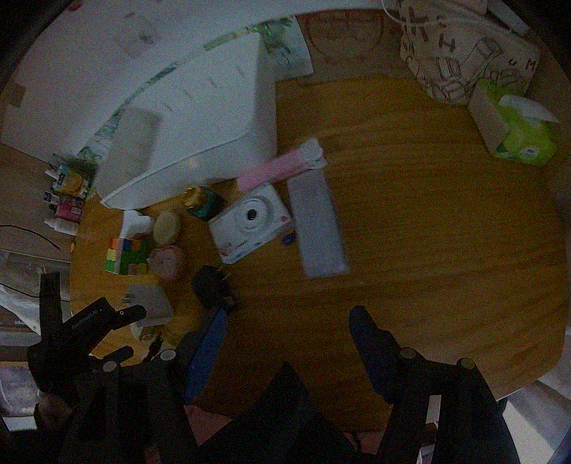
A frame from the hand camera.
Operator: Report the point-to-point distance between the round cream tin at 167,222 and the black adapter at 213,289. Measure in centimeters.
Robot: 13.3cm
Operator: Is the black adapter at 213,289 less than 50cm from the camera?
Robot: yes
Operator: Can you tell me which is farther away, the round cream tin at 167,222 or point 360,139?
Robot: the round cream tin at 167,222
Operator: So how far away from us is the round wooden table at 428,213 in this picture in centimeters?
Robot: 19.8cm
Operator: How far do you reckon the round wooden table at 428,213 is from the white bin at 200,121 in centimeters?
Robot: 37.8cm
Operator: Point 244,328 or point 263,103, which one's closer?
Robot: point 263,103
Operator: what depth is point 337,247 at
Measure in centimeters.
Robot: 16.3cm
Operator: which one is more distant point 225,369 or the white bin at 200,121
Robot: the white bin at 200,121
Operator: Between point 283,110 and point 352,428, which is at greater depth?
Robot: point 283,110
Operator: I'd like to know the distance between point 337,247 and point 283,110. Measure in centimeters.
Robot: 23.0cm
